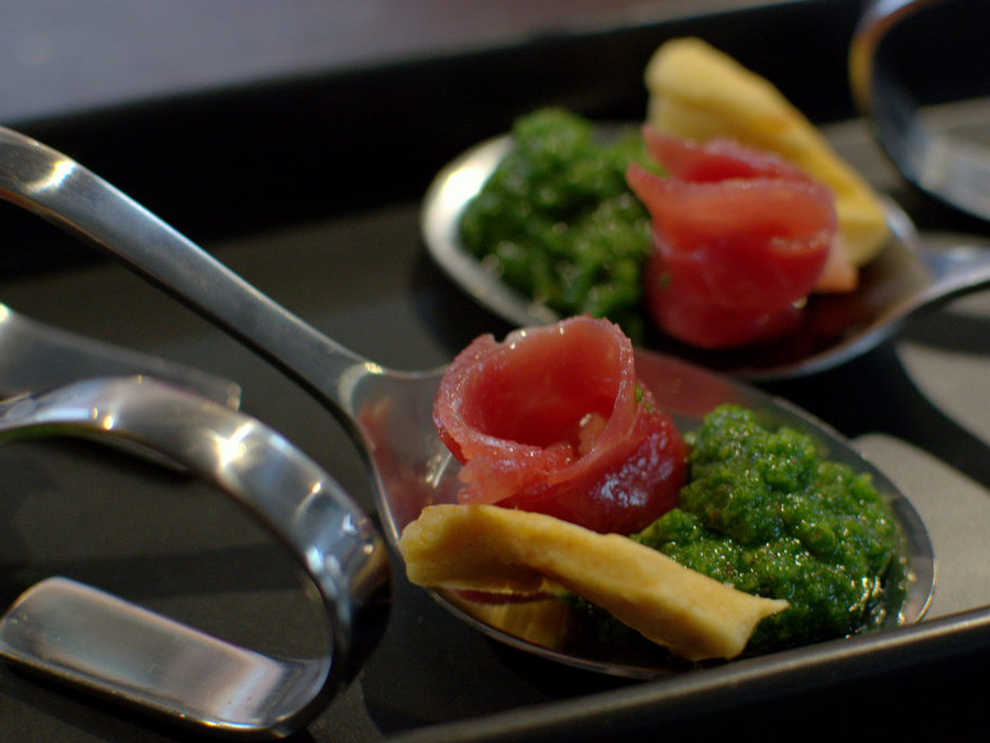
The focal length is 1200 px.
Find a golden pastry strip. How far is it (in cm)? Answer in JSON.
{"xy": [581, 572], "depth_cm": 11.1}
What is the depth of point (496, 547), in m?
0.11
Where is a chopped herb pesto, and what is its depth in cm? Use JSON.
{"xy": [779, 535], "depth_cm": 12.0}
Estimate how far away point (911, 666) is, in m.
0.11
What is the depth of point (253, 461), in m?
0.10
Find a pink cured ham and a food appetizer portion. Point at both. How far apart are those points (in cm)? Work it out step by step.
Pink cured ham: pixel (561, 427), depth ≈ 13.1 cm
Food appetizer portion: pixel (646, 506), depth ≈ 12.6 cm
Difference across the image ≈ 1.2 cm
Depth difference = 13.1 - 12.6 = 0.5 cm
Distance = sqrt(difference across the image^2 + depth difference^2) = sqrt(1.2^2 + 0.5^2) = 1.3 cm
